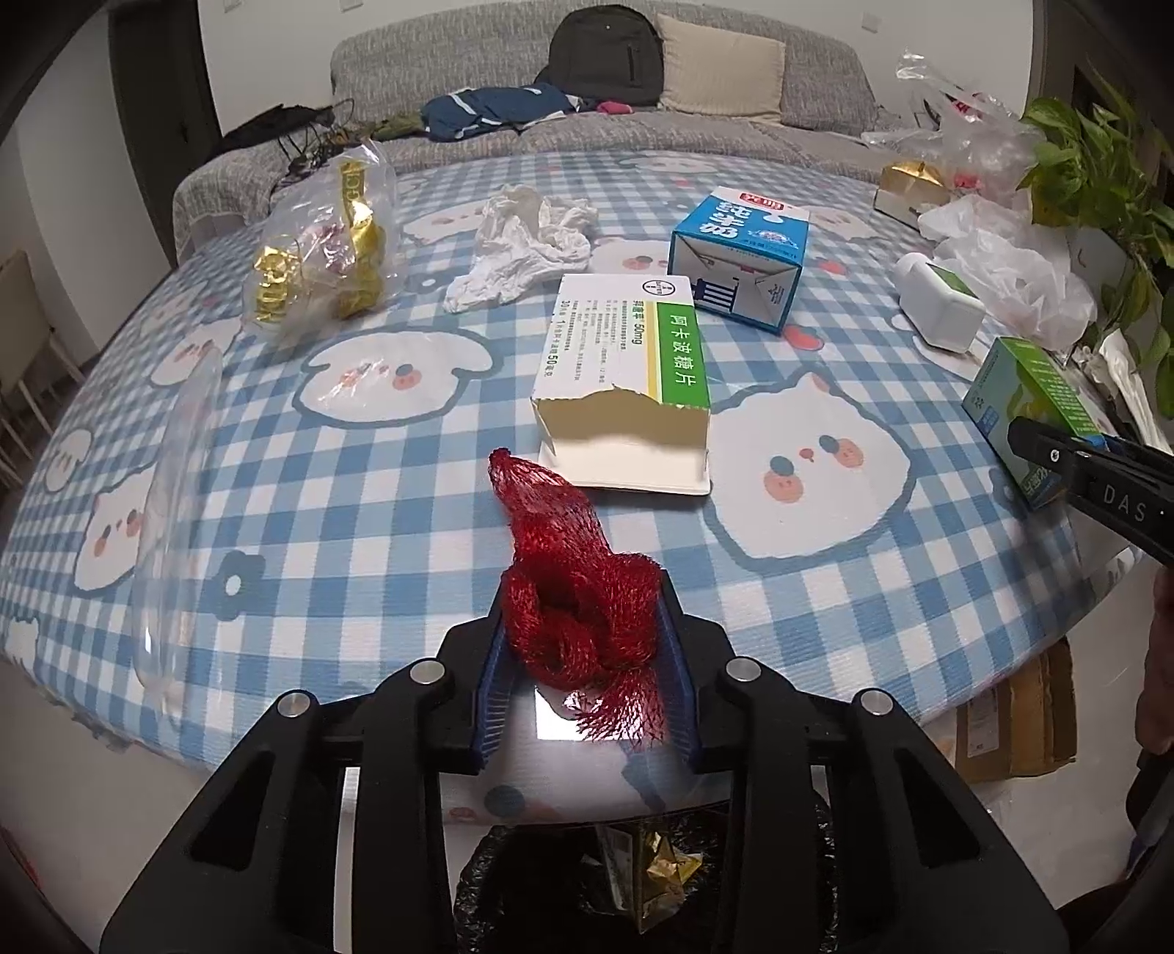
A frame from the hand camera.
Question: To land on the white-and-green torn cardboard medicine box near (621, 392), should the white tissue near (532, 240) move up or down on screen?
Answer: Down

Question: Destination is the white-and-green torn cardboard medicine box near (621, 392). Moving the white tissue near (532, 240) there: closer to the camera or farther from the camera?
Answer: Closer

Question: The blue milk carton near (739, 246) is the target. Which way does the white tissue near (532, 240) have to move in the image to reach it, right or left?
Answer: Right

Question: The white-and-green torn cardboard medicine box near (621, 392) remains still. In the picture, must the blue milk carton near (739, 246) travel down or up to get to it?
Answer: Down

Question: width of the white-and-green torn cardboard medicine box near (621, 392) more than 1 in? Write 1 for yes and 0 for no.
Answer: 1

